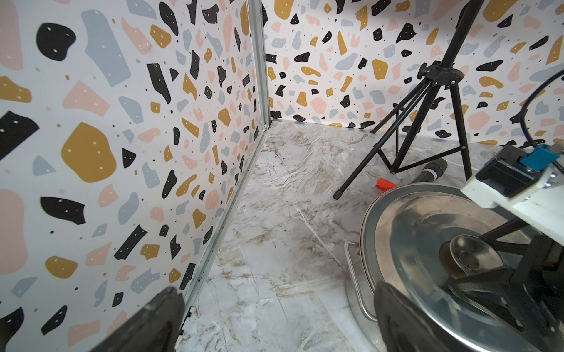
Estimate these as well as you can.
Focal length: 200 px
1. What distance lies between the handle and the tips of the gripper?
203 millimeters
2. In the photo, does the round lid appear to the left of the hand?
no
3. Give the depth of the round lid relative to the camera.
289 millimeters
